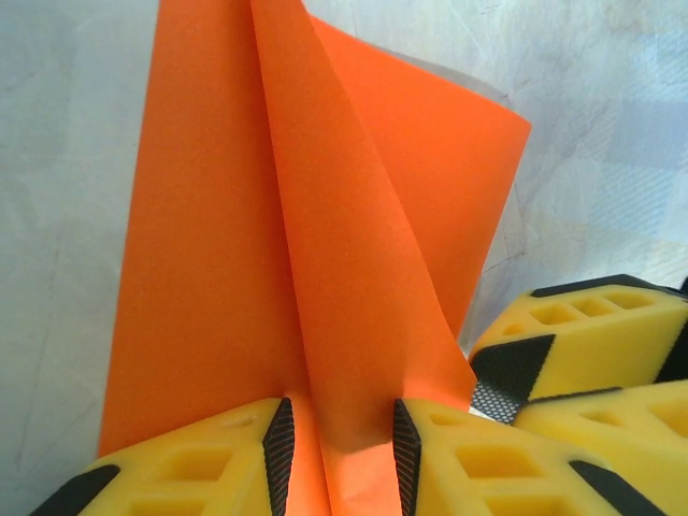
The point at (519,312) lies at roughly 11.9 centimetres from the camera.
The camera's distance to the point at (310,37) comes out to 6.4 centimetres.
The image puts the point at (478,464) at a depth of 7.0 centimetres.
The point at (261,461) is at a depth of 6.4 centimetres.
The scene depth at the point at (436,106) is 9.4 centimetres.
